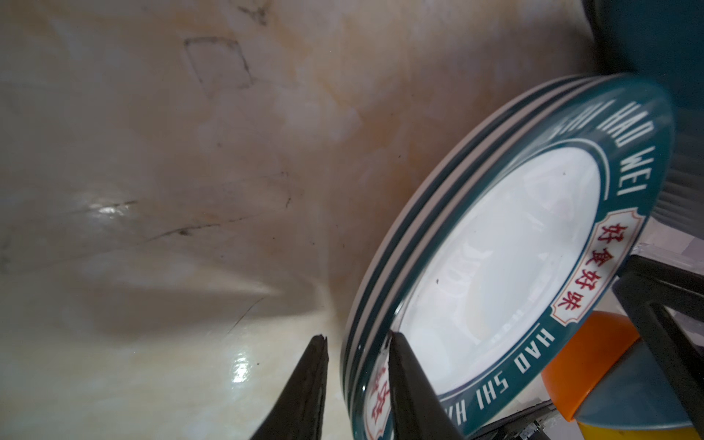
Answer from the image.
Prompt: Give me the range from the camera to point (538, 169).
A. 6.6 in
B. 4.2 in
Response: B

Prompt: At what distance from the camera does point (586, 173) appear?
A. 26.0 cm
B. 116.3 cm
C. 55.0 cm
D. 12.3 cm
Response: D

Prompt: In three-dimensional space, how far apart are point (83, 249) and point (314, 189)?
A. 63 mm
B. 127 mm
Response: A

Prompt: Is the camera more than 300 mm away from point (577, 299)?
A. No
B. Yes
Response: A

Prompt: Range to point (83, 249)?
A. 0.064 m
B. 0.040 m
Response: A

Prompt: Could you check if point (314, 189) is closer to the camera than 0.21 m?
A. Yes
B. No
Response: A

